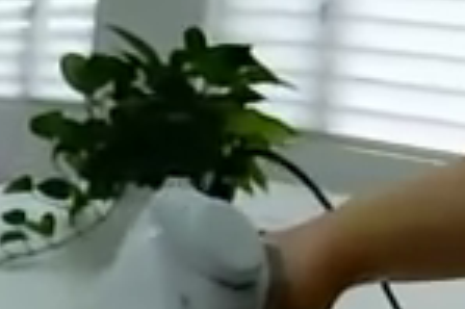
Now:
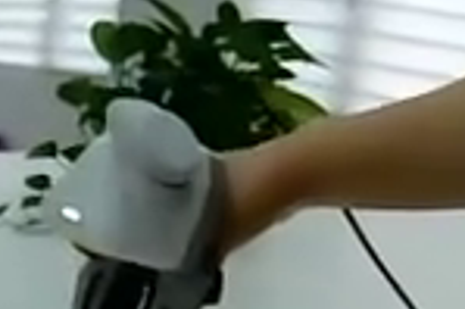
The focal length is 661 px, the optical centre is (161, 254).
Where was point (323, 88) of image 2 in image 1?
[293, 107]
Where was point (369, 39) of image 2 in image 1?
[341, 53]
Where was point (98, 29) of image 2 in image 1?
[68, 62]
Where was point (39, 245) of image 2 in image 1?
[17, 280]
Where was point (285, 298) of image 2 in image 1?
out of view
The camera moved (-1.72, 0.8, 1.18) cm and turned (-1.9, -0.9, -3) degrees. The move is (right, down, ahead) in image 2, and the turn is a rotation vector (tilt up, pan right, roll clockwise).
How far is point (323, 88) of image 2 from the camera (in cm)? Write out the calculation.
In image 1: (293, 107)
Lens distortion: too large to triangulate
Depth by eye ≈ 260.5 cm
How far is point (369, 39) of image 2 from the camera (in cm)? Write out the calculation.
In image 1: (341, 53)
Lens distortion: too large to triangulate
Depth by eye ≈ 245.8 cm
